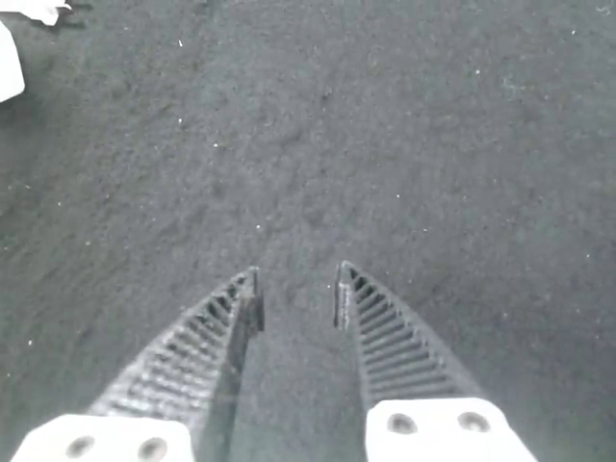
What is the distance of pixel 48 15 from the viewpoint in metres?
0.235

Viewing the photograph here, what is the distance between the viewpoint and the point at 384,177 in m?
0.183

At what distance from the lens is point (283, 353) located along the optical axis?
0.546ft

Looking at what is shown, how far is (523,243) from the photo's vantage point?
6.58 inches

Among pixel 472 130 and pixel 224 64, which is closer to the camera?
pixel 472 130

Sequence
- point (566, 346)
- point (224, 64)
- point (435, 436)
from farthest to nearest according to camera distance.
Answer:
point (224, 64)
point (566, 346)
point (435, 436)

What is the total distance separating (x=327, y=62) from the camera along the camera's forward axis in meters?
0.205

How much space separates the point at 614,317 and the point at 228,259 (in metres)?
0.145

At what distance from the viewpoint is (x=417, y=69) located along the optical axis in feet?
0.648

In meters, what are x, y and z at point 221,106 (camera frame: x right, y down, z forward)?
(-0.038, -0.056, 0.206)

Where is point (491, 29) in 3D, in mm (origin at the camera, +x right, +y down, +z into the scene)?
(85, -88, 199)

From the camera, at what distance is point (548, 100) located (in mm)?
184

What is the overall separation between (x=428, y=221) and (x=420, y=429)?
11.0cm

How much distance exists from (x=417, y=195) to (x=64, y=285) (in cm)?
15.4

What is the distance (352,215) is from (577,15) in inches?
5.38

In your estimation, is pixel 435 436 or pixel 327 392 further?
pixel 327 392

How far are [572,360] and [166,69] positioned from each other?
213mm

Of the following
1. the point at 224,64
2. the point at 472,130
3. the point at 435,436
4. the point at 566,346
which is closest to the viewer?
the point at 435,436

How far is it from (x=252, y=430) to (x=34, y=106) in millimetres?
189

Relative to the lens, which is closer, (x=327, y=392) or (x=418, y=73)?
(x=327, y=392)

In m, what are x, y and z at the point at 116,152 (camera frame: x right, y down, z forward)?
(-0.087, -0.034, 0.206)

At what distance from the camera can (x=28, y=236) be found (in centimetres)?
19.8

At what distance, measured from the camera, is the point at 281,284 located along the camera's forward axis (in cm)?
17.5
